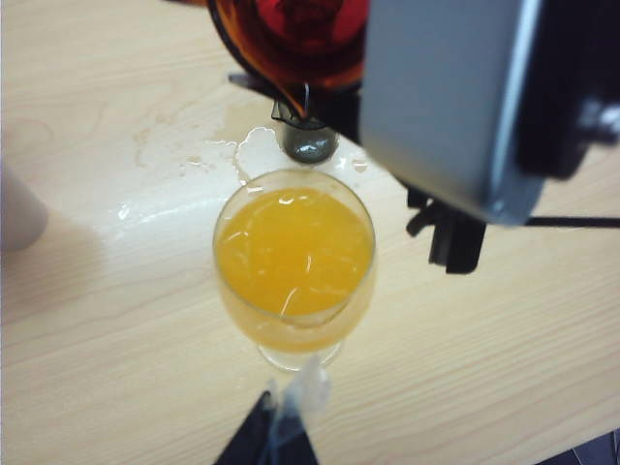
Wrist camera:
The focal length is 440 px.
In camera coordinates, pixel (x=562, y=283) has a depth of 376 millimeters.
Depth comparison of pixel (x=59, y=362) and pixel (x=156, y=180): the farther is pixel (x=156, y=180).
In this photo, of pixel (x=259, y=217) and pixel (x=576, y=312), the one closer to the camera is pixel (x=259, y=217).
From where the picture was taken, pixel (x=322, y=209) is about 194 millimeters away.
The distance from the camera to pixel (x=210, y=42) is 469 millimeters.
A straight line from pixel (x=562, y=283) to pixel (x=210, y=42) would be 415 millimeters long.
